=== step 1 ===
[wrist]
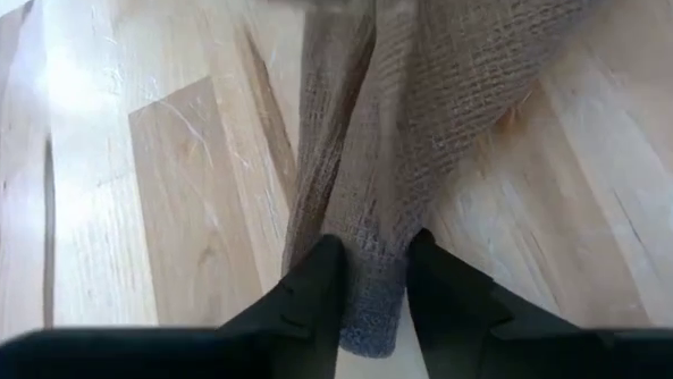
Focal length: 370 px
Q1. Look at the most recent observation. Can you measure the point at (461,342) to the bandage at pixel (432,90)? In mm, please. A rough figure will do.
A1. About 64 mm.

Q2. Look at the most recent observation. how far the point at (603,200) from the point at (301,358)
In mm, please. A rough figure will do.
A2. Roughly 99 mm in a straight line.

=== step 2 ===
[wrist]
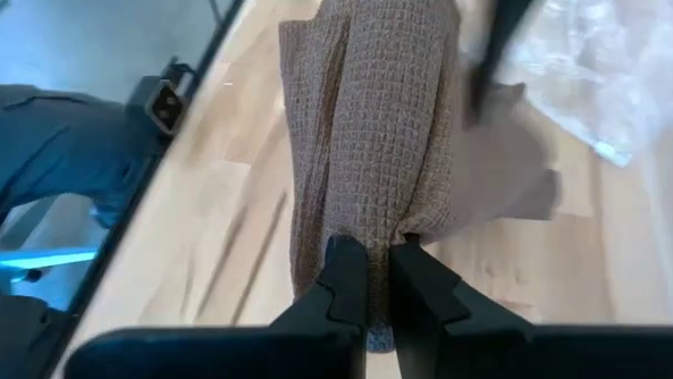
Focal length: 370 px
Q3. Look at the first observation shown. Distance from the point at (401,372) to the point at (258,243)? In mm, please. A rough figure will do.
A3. Around 63 mm, point to point.

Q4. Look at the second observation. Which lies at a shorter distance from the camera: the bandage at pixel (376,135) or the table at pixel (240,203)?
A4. Should be the bandage.

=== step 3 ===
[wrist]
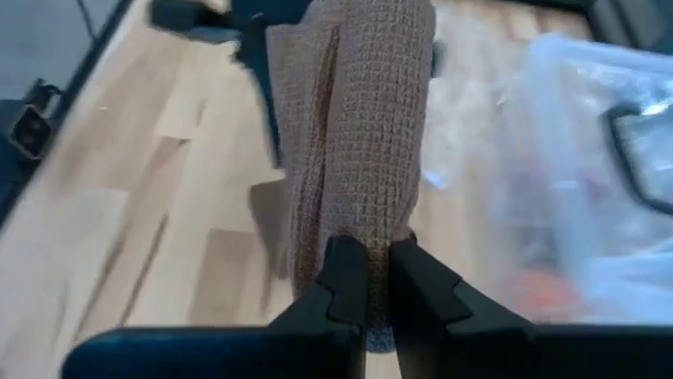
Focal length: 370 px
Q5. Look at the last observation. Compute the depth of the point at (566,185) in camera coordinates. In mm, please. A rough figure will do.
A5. About 258 mm.

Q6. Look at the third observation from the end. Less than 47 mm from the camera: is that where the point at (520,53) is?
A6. no

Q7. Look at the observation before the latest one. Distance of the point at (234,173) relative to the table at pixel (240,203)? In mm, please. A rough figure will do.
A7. It's about 35 mm.

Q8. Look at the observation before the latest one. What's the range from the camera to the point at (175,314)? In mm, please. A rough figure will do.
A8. That's 294 mm.

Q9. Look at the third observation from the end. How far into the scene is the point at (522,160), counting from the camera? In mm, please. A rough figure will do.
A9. 111 mm, roughly.

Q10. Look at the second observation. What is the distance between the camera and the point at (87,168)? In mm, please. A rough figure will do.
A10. 373 mm.

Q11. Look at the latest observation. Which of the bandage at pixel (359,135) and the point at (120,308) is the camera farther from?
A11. Probably the point at (120,308).

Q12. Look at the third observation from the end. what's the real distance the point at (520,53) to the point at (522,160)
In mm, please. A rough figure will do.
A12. 31 mm

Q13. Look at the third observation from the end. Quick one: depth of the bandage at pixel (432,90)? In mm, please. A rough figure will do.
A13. Looks like 100 mm.

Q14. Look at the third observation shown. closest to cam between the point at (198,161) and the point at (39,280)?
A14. The closer one is the point at (39,280).

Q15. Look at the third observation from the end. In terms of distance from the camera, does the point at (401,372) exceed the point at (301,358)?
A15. yes

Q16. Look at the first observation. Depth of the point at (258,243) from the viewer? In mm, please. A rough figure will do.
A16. That's 131 mm.

